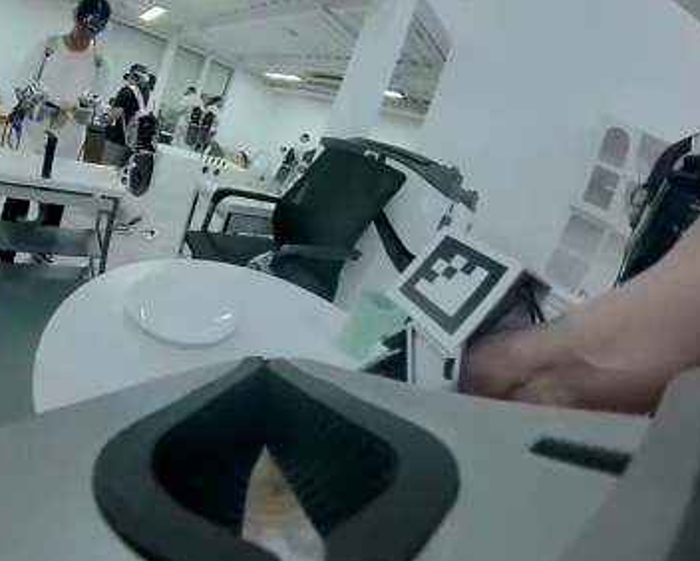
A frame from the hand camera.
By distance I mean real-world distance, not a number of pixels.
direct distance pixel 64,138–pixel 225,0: 374 centimeters
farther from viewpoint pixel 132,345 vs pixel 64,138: Pixel 64,138
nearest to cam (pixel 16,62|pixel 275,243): Pixel 275,243
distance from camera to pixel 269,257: 114 centimeters
